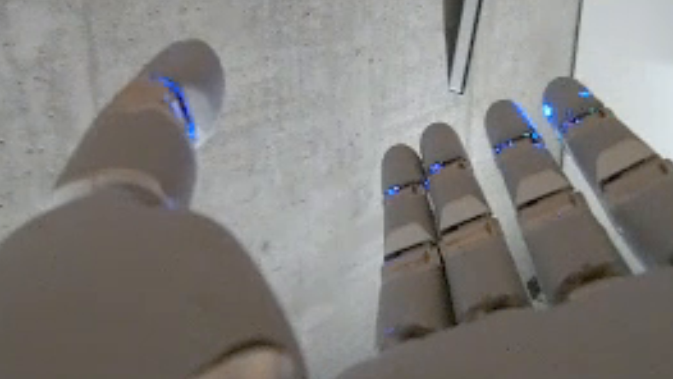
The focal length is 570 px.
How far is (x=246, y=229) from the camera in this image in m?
1.284

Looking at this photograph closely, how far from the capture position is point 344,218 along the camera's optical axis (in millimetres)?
1519

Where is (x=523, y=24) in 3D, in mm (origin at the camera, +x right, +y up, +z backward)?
(657, 535, -1956)

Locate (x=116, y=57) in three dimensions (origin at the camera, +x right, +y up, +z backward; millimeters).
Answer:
(-377, 210, -974)

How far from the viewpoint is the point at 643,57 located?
2.130 meters

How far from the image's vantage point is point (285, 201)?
52.90 inches

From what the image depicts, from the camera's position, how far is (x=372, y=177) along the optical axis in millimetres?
1565

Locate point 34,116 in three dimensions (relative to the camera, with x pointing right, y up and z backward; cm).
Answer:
(-47.8, 10.8, -90.5)

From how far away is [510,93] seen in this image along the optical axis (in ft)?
6.593

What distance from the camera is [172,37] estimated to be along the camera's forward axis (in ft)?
3.399

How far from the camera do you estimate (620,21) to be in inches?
84.98

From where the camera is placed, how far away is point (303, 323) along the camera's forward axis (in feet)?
4.957
